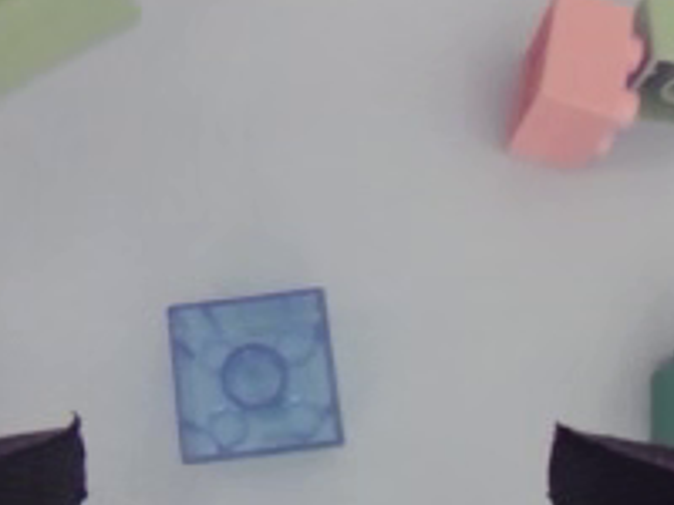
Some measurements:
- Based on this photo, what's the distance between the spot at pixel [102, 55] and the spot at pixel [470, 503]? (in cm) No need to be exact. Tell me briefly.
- Somewhere around 14cm.
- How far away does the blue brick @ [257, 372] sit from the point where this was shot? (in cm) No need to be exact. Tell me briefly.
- Estimated at 15cm.
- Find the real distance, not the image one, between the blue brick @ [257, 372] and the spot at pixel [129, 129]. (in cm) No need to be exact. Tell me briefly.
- Best guess: 7cm.
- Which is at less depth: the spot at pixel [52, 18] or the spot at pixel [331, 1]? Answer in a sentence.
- The spot at pixel [52, 18] is the nearer one.
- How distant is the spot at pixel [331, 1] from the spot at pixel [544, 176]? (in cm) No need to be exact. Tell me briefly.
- Close to 7cm.
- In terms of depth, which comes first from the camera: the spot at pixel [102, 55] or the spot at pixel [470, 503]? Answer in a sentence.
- The spot at pixel [470, 503] is nearer the lens.
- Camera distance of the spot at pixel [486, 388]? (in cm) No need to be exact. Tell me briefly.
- About 17cm.
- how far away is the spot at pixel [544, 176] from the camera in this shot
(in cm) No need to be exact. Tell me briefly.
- Roughly 18cm.
